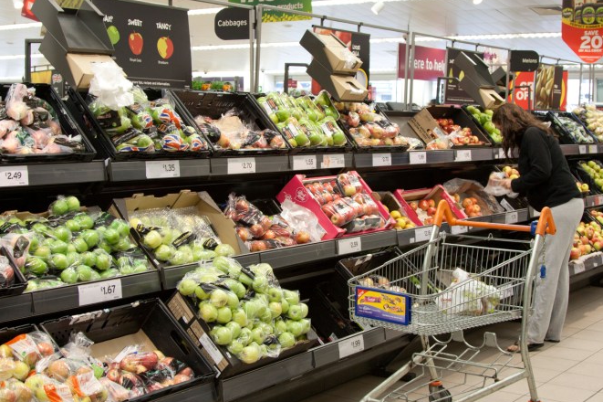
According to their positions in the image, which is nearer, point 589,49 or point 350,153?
point 350,153

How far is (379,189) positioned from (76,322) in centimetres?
304

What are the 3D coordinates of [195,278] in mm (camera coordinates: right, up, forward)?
(-435, -317, 3249)

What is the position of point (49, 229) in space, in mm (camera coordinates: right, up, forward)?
(-972, -111, 3054)

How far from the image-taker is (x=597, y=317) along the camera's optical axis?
6.43m

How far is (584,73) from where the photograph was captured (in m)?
28.5

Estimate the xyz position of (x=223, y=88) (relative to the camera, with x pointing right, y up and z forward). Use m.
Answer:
(-0.67, 0.97, 6.80)

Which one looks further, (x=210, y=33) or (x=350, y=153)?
(x=210, y=33)

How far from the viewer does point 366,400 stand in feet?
11.4

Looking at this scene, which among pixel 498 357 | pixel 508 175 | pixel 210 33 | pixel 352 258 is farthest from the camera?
pixel 210 33

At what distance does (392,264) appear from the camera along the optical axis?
15.4 ft

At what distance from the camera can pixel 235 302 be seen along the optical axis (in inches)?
127

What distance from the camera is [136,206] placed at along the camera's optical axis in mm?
3637

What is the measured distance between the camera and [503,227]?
12.5 feet

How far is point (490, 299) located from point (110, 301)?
1653 mm

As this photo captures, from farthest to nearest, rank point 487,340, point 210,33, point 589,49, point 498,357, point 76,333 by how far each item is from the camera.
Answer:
point 210,33, point 589,49, point 498,357, point 487,340, point 76,333

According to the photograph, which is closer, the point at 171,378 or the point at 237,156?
the point at 171,378

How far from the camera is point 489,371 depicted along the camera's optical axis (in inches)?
189

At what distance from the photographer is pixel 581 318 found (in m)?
6.41

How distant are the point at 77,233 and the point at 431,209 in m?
2.93

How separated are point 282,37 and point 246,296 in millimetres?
20437

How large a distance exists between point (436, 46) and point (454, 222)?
21850 mm

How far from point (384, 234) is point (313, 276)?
46cm
